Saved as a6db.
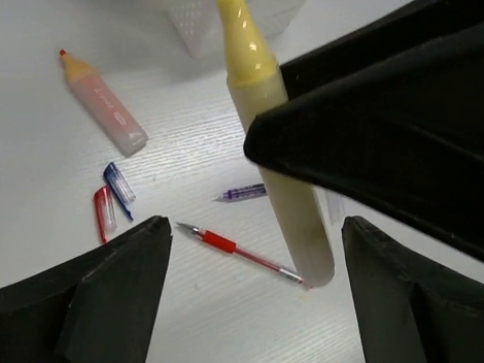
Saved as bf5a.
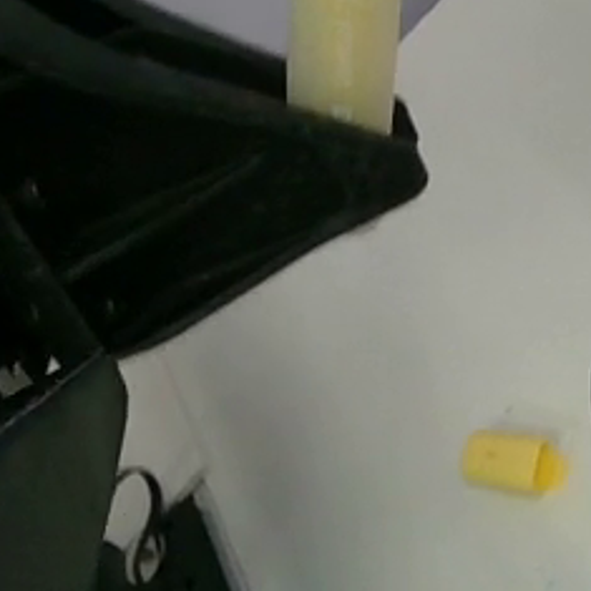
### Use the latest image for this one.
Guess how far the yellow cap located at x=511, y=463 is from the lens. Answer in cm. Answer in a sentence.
It's roughly 43 cm from the lens.

